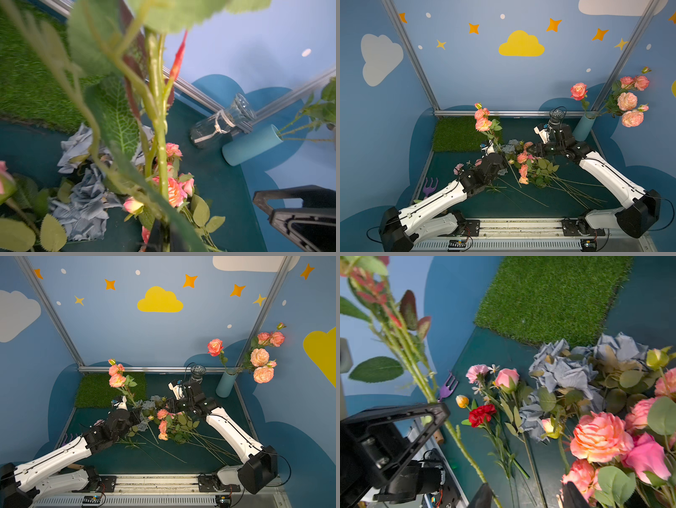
**Question:** if the hand moves 10 cm straight ahead, does it still fall short of the red flower at [481, 414]
Return a boolean.
**Answer:** True

**Question:** does the gripper need to shift right to line up with the red flower at [481, 414]
Return a boolean.
**Answer:** False

